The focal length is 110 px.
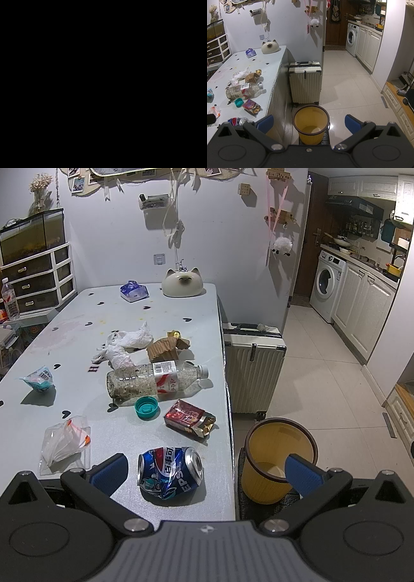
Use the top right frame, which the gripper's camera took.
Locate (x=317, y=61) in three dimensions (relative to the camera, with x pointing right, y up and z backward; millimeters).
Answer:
(86, 268, -1288)

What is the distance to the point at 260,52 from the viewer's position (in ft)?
3.377

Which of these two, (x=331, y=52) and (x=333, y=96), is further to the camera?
(x=331, y=52)

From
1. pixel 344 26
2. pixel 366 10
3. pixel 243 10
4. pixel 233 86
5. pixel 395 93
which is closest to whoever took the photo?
pixel 233 86

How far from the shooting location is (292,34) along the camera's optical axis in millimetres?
1071

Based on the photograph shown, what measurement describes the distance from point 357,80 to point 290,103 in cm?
128.8

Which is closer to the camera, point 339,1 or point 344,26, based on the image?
point 339,1

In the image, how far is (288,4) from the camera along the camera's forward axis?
0.865 meters

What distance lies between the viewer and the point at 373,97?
5.006 ft

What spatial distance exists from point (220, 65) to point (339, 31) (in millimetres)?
3060

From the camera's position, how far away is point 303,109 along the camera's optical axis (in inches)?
31.10

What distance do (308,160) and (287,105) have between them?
40.19 inches

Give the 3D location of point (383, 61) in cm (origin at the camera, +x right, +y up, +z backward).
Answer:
(118.4, 36.8, -147.2)

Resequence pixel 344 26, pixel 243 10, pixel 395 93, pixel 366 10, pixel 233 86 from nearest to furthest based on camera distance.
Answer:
pixel 233 86 < pixel 243 10 < pixel 395 93 < pixel 366 10 < pixel 344 26

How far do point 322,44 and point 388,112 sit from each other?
52.22 inches

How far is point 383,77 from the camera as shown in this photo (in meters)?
1.528

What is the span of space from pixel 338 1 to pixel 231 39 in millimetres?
2826

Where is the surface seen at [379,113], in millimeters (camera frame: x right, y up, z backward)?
(955, -405, -1280)

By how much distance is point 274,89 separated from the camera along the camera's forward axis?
0.599 metres

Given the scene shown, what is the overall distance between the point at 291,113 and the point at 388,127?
52.50 inches

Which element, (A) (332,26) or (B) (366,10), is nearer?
(B) (366,10)

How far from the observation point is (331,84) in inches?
70.22

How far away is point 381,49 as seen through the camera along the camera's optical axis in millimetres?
1482
